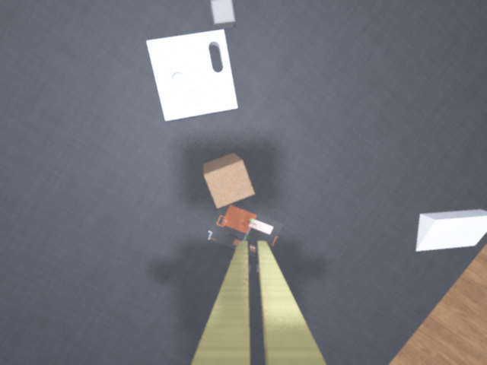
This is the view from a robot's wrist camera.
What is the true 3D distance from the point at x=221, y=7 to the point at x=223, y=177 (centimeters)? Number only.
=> 17.2
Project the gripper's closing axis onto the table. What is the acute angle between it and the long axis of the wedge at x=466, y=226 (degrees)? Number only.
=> 2
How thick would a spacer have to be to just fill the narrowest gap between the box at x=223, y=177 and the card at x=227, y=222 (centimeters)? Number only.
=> 1.6
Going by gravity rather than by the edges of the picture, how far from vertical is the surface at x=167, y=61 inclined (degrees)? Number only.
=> 90
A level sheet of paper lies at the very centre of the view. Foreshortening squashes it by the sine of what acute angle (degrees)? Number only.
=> 76
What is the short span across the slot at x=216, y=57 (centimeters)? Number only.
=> 1.3
